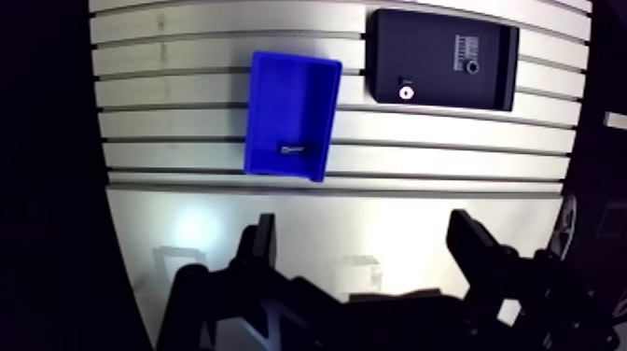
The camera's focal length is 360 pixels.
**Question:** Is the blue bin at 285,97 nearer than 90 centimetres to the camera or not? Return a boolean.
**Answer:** true

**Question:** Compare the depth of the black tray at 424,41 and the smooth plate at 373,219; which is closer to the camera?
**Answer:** Should be the black tray.

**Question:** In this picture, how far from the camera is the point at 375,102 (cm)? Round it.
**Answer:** Maybe 48 centimetres.

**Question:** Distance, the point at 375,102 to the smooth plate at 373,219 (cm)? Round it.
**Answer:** Roughly 18 centimetres.

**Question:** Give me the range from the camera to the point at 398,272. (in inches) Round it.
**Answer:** Close to 23 inches.

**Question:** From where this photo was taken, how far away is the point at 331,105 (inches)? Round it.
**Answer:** Looks like 16 inches.

